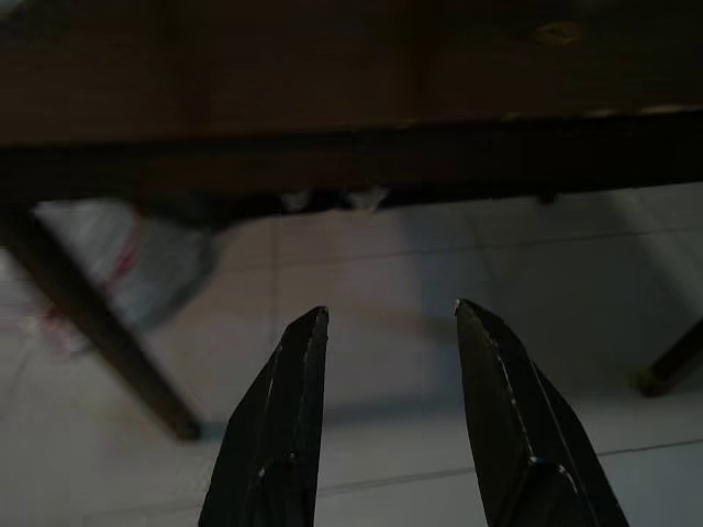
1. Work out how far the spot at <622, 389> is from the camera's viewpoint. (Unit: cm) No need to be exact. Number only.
90
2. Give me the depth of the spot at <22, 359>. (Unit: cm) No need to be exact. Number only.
99
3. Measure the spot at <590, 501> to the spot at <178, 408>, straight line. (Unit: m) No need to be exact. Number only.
0.82
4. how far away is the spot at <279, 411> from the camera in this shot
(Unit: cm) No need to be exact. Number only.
8
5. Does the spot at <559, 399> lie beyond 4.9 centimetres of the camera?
Yes.
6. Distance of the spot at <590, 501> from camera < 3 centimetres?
No.
